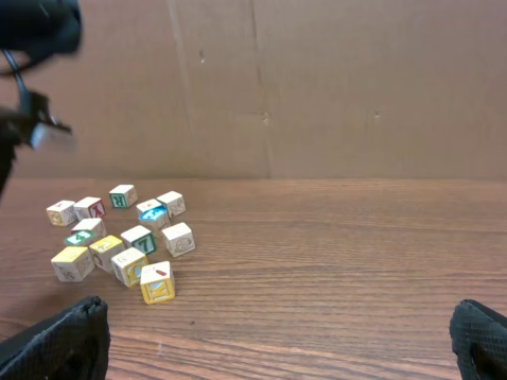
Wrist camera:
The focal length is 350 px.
Would the yellow-faced cube at [157, 282] appear on the right or left if this photo were shown mirrored?
=> Right
Laying a cloth over one half of the frame, left or right, which half leaves the yellow-faced cube at [157, 282] uncovered?
=> Right
